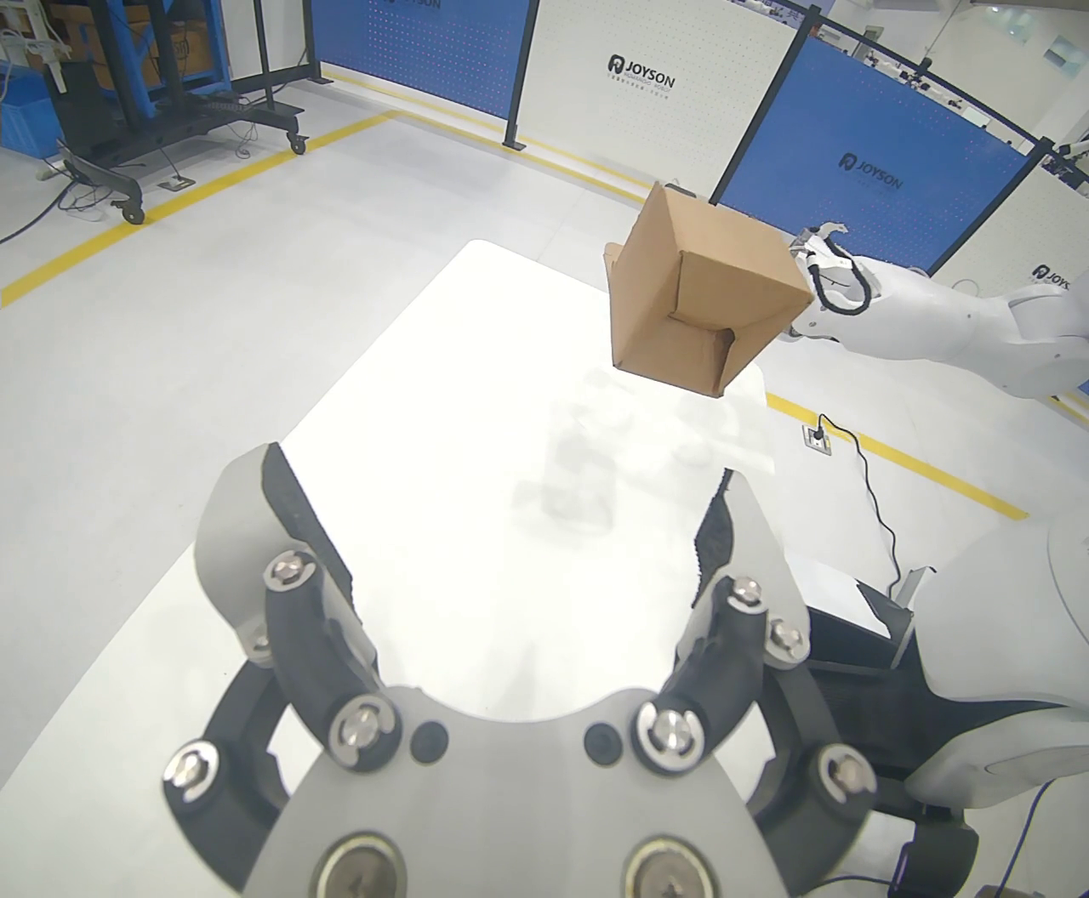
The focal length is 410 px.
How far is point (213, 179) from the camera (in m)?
1.738
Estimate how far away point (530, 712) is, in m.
0.334
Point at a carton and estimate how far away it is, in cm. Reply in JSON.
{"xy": [698, 298], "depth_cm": 21.6}
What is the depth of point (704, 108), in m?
2.284
